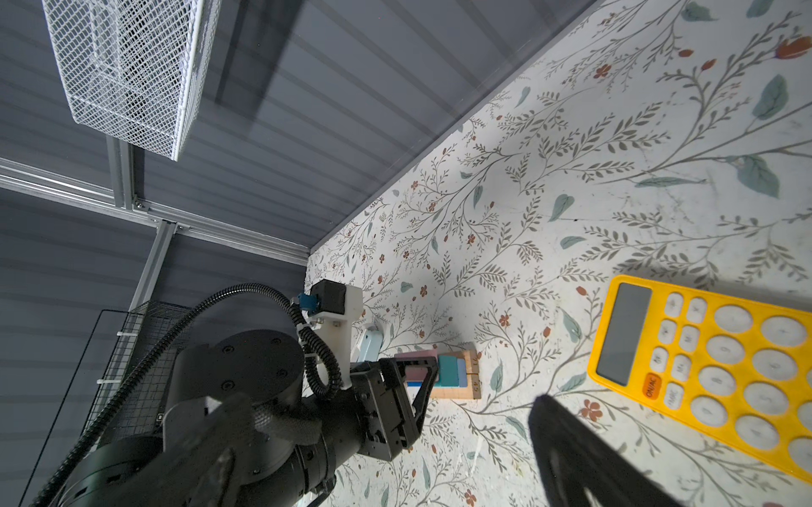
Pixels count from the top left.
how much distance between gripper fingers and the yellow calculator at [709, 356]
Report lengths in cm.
23.2 cm
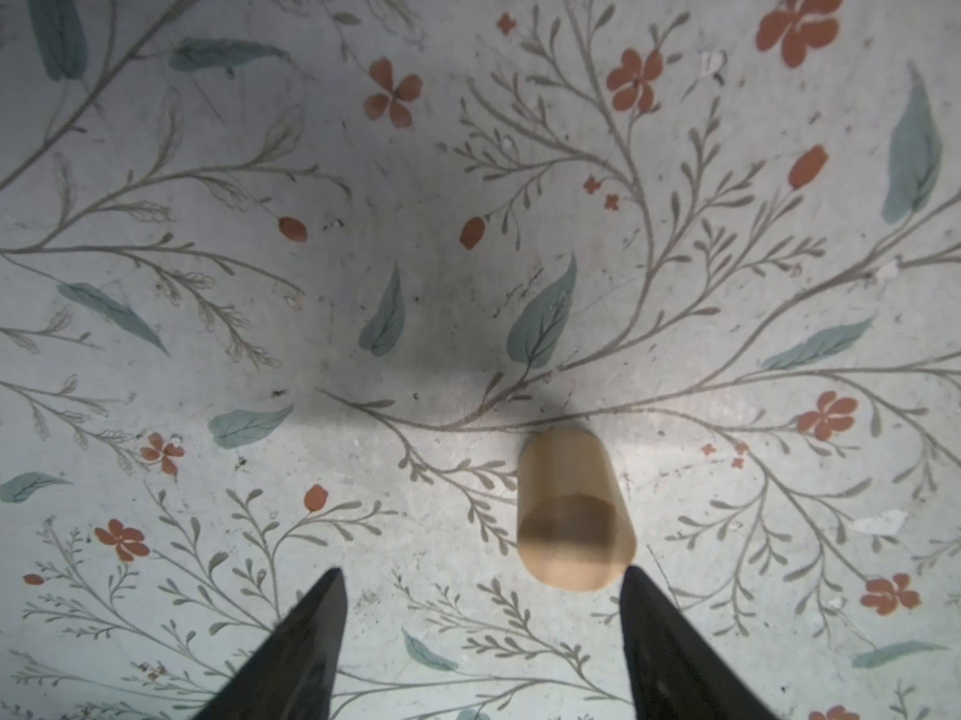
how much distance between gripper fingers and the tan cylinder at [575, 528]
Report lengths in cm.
2.8 cm
